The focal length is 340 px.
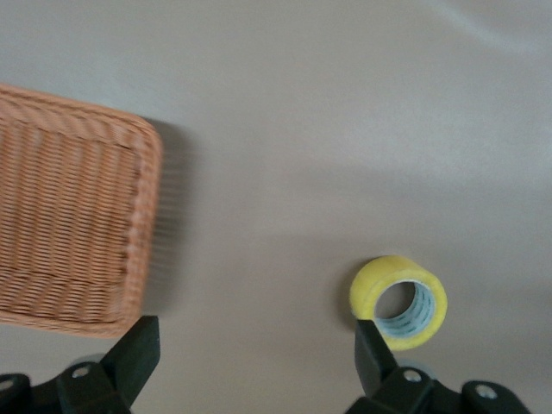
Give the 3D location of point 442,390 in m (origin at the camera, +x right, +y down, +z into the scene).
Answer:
(0.052, 0.057, 0.105)

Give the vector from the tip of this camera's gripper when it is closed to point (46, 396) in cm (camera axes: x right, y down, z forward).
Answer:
(-6.0, -0.6, -6.4)

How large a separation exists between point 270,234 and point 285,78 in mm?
187

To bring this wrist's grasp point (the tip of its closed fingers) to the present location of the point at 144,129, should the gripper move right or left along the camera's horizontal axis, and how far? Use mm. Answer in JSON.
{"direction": "left", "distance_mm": 121}

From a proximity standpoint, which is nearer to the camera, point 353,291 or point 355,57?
point 355,57

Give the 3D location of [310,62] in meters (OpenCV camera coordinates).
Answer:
(0.038, -0.173, 0.388)

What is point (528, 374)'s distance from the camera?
49.7 centimetres

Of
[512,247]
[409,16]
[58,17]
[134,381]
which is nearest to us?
[134,381]

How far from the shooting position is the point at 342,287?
0.444 m

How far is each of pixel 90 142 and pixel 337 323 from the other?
0.382 m

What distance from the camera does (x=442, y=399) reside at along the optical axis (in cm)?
10.1

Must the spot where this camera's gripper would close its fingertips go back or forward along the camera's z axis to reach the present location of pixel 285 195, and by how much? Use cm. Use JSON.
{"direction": "forward", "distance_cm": 24.9}

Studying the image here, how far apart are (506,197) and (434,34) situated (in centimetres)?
23.0

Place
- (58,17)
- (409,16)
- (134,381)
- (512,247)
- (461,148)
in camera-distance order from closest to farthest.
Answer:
(134,381) → (58,17) → (409,16) → (461,148) → (512,247)

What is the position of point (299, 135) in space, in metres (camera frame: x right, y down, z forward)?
(0.025, -0.090, 0.402)

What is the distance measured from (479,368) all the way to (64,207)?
604 millimetres

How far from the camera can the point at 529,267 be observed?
0.465 meters

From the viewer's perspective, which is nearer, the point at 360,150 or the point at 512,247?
the point at 360,150

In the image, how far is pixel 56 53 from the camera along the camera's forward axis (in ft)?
1.186

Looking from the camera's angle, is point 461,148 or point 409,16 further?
point 461,148

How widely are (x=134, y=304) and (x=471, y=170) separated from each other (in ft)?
1.440

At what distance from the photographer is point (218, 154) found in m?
0.397

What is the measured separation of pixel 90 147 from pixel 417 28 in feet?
1.330

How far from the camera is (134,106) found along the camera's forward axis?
1.241 ft

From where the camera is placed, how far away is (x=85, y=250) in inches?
15.72

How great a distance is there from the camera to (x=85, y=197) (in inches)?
15.32

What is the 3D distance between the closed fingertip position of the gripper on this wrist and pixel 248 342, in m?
0.304
